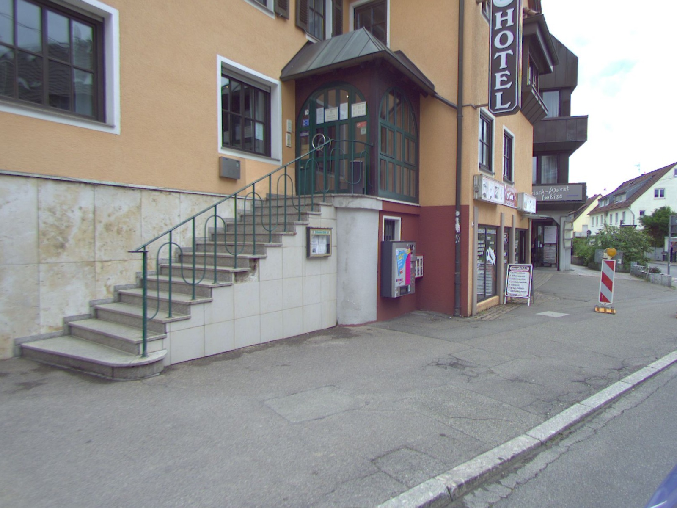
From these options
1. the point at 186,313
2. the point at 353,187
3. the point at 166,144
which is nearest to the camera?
the point at 186,313

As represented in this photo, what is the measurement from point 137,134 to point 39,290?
2.37 m

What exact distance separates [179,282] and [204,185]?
2.04 m

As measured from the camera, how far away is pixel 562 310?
31.7 feet

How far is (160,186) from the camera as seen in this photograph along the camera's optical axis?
642 centimetres

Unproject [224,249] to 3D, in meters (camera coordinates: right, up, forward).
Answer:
(-1.73, 0.07, 6.51)

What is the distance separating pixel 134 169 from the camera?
6109mm

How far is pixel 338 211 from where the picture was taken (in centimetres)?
737

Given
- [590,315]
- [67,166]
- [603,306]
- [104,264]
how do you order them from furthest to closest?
[603,306] → [590,315] → [104,264] → [67,166]

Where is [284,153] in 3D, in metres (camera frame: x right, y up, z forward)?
(-1.07, 1.95, 8.50)

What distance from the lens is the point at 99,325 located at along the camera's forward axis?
17.4ft

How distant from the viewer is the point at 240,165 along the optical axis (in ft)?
24.6

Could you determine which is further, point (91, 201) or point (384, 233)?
point (384, 233)

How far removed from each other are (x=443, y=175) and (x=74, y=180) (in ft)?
21.8

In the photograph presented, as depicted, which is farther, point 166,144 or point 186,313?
point 166,144

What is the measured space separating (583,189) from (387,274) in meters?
14.4

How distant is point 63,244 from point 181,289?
151 centimetres

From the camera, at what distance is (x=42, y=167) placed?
205 inches

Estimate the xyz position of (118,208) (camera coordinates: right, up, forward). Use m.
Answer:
(-3.04, 0.61, 5.97)

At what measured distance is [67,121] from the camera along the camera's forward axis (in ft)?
17.9

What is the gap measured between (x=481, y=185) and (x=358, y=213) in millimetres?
3060

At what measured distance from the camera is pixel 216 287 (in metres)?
5.38

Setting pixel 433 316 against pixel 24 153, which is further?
pixel 433 316
